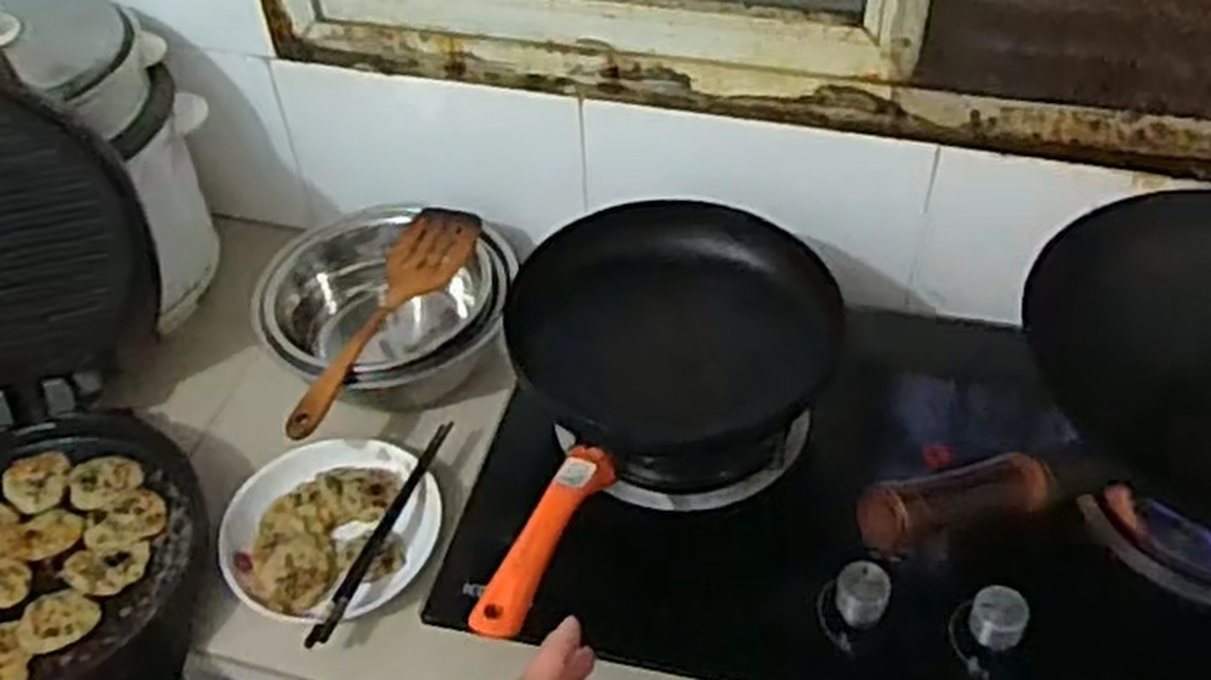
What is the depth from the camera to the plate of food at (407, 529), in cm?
96.8
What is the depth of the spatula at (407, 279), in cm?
103.9
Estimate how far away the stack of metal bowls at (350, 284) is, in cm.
109.3
